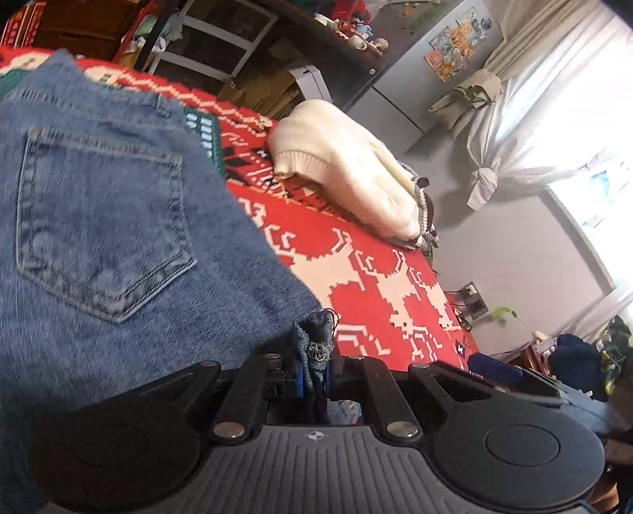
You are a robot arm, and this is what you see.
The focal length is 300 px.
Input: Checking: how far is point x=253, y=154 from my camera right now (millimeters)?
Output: It's 317 mm away.
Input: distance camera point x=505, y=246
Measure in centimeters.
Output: Point x=505, y=246 sits about 120.4 cm away.
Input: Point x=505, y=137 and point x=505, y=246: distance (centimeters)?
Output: They're about 55.2 cm apart.
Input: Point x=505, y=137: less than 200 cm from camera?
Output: Yes
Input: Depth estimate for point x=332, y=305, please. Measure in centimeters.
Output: The depth is 24.3 cm.
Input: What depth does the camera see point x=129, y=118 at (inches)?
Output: Point x=129, y=118 sits about 6.3 in away.
